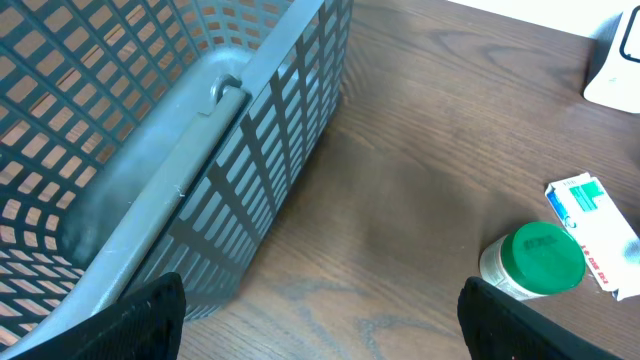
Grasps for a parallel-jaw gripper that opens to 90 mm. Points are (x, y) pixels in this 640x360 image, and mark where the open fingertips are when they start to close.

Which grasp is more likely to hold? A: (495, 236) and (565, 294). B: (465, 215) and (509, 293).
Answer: A

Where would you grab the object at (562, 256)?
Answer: [[507, 223], [555, 305]]

